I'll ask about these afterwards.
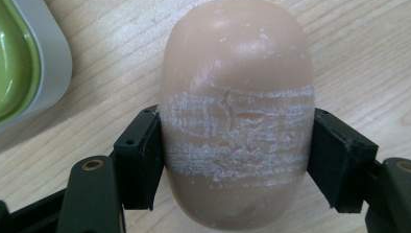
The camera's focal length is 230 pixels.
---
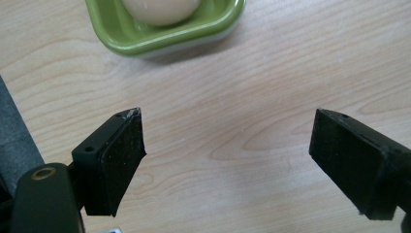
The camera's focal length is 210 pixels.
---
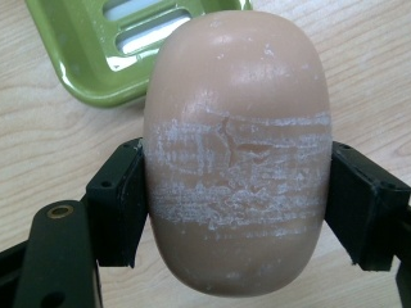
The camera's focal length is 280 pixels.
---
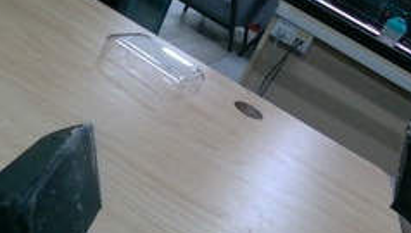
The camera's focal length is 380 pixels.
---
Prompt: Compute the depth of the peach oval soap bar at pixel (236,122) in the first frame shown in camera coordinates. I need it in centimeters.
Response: 6.8 cm.

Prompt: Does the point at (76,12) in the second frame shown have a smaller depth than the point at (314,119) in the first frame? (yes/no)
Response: No.

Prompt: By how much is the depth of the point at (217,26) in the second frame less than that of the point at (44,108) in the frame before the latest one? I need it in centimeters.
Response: 4.4 cm.

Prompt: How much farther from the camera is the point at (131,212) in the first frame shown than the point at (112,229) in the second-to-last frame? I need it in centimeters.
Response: 5.5 cm.

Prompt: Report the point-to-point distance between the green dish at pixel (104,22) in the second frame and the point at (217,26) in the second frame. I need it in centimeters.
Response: 6.8 cm.

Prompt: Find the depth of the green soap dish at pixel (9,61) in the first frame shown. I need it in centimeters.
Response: 7.1 cm.

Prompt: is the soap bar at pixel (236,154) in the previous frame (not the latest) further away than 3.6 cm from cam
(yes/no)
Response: Yes.

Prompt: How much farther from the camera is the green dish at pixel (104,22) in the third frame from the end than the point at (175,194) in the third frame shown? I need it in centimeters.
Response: 5.2 cm.

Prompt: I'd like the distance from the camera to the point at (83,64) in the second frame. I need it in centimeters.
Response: 16.7 cm.

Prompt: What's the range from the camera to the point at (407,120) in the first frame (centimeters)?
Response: 10.6 cm.

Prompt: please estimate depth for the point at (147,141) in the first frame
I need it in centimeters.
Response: 7.0 cm.

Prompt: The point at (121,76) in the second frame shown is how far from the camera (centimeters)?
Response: 16.6 cm.

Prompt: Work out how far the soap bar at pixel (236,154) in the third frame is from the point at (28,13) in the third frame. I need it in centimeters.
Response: 15.9 cm.

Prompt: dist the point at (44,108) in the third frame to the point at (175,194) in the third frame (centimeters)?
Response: 13.2 cm.

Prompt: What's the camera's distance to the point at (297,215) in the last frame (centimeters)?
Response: 37.2 cm.

